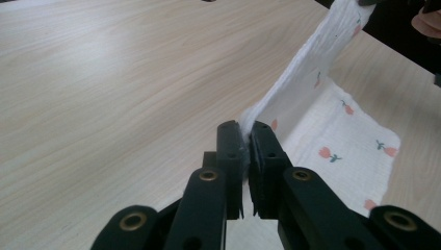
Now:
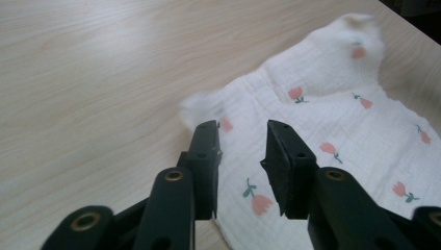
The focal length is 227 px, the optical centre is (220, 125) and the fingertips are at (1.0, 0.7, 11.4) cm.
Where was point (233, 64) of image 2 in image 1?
[182, 65]
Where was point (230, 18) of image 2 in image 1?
[179, 27]
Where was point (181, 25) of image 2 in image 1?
[135, 37]
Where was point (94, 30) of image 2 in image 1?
[55, 47]
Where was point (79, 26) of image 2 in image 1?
[41, 45]
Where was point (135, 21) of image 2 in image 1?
[93, 36]
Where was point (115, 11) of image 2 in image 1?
[74, 30]
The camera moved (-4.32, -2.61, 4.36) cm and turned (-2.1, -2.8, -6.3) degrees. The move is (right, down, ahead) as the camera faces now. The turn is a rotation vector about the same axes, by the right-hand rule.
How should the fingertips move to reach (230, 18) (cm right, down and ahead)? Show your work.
In image 1: (179, 27)
Lens distortion: small
Without the rotation = (179, 27) rotated by (2.1, 2.8, 6.3) degrees = (201, 14)
Parallax in x = 201 − 230 = -29 px
Pixels from centre = 201 − 220 = -19 px
Depth = (focal length × move right − pixels from centre × move ahead) / parallax = (227 × (-4.32) − (-19) × 4.36) / (-29) = (-980.64 − (-82.84)) / (-29) = -897.8 / (-29) = 31.0 cm
Right of the camera = (x − centre x) × depth / focal length = (230 − 220) × 31.0 / 227 = 1.4 cm
Down from the camera = (y − centre y) × depth / focal length = (18 − 125) × 31.0 / 227 = -14.6 cm
From the fingertips = (right, down, depth) − fingertips = (1.4, -14.6, 31.0) − (1.0, 0.7, 11.4) = (0.4, -15.3, 19.6) cm
If I closed now, would that point be between the fingertips? no
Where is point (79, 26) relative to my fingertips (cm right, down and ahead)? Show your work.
In image 1: (41, 45)
Lens distortion: small, but the point shifts too little to triangulate reliably
Estimated depth ≈ 23.0 cm
Right of the camera ≈ -14.5 cm
Down from the camera ≈ -10.1 cm
From the fingertips = (right, down, depth) − fingertips = (-14.5, -10.1, 23.0) − (1.0, 0.7, 11.4) = (-15.5, -10.8, 11.6) cm
If I closed now, would that point be between the fingertips? no
